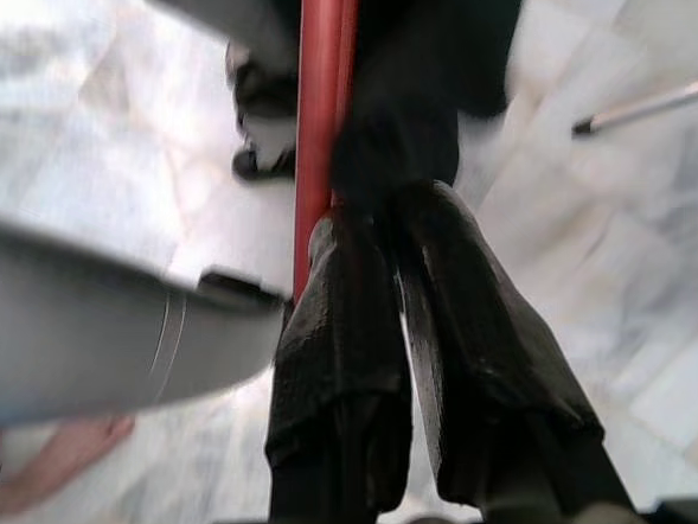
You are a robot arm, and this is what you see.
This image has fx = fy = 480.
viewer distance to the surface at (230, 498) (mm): 752
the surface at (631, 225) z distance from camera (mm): 805
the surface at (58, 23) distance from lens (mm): 809
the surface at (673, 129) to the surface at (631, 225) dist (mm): 197
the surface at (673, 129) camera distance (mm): 830
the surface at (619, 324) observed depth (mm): 785
